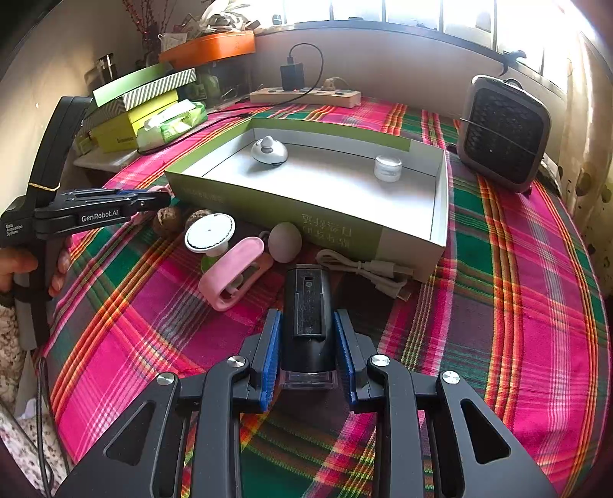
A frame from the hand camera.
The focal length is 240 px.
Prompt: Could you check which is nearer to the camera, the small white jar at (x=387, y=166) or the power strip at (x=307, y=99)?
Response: small white jar

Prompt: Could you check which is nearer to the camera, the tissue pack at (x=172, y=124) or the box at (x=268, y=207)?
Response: box

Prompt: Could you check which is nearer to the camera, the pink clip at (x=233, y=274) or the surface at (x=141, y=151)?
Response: pink clip at (x=233, y=274)

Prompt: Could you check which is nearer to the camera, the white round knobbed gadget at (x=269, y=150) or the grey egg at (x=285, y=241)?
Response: grey egg

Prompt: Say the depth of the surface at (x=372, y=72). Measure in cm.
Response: 43.5

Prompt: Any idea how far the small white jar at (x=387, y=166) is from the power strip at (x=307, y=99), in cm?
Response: 33.9

